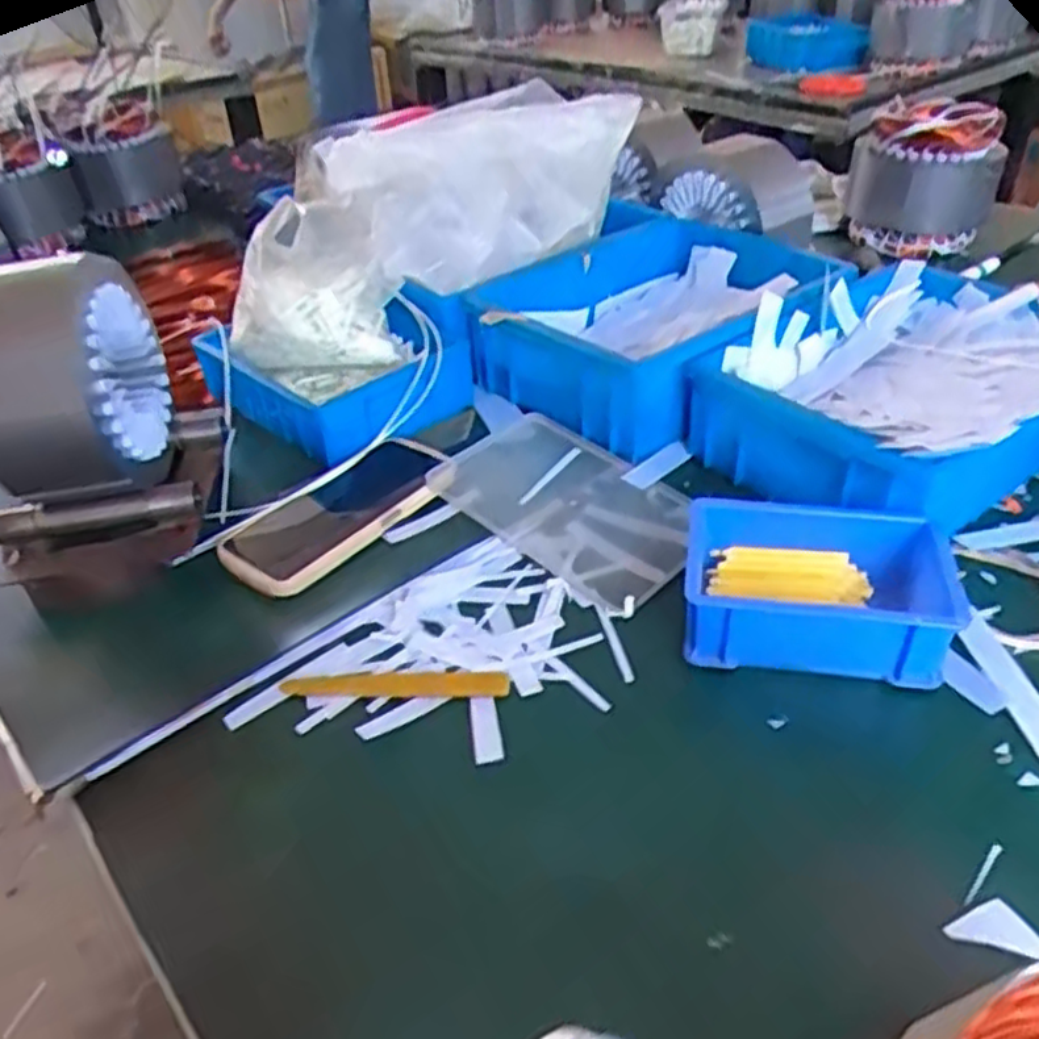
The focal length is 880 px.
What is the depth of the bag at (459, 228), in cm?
75.0
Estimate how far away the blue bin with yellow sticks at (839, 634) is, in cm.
51.5
